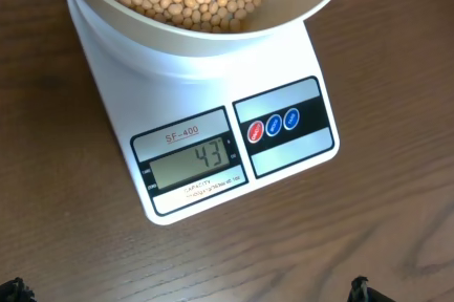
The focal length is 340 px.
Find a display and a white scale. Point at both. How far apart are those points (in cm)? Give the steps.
Display: at (200, 158), depth ≈ 22.6 cm
White scale: at (223, 120), depth ≈ 22.9 cm
Offset in the image plane ≈ 3.0 cm
Depth offset = 22.9 - 22.6 = 0.3 cm
Distance = sqrt(offset in the image plane^2 + depth offset^2) = sqrt(3.0^2 + 0.3^2) = 3.0 cm
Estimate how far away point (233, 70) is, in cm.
23.0
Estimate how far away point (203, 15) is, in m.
0.206
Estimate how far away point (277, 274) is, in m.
0.253
